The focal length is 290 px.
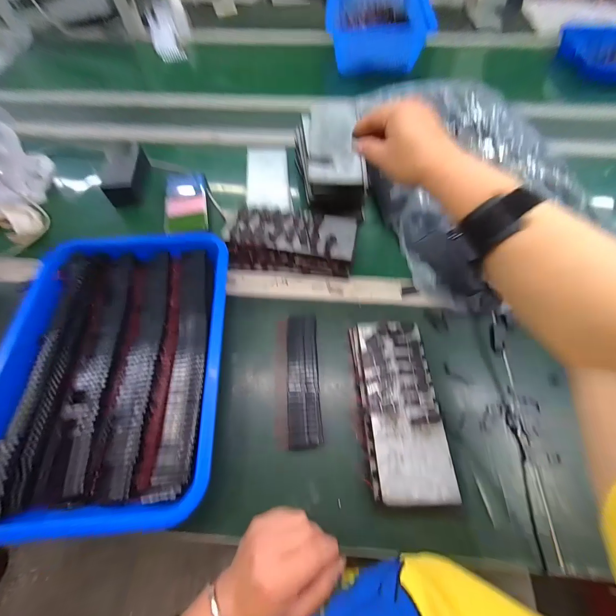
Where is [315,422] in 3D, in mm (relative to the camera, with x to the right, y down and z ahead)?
(9, 134, 343)

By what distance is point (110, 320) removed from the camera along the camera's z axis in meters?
0.40

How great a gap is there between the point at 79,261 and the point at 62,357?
0.15 meters

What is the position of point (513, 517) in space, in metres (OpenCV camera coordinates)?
(0.213, 0.217, 0.303)

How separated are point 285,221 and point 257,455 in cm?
33.1

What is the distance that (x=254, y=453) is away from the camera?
0.33m

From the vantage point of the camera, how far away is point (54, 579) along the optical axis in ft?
3.14

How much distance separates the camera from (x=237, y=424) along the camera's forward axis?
352 mm

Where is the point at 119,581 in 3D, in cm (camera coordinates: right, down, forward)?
(-64.7, 93.6, 100.4)

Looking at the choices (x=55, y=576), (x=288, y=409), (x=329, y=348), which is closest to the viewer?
(x=288, y=409)

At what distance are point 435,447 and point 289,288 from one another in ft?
0.92

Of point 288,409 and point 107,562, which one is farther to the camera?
point 107,562

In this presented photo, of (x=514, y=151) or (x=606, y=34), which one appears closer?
(x=514, y=151)

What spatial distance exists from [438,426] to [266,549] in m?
0.21

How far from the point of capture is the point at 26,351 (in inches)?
14.45

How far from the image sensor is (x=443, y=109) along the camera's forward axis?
0.50 m

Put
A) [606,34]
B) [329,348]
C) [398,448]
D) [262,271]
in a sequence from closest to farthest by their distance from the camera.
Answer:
[398,448] → [329,348] → [262,271] → [606,34]

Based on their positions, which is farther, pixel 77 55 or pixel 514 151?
pixel 77 55

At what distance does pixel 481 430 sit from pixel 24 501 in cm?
50.4

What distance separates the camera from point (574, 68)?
907 mm

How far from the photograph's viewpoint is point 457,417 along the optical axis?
0.36 meters

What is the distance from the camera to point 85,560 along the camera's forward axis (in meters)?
1.00

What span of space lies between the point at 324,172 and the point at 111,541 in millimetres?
1410
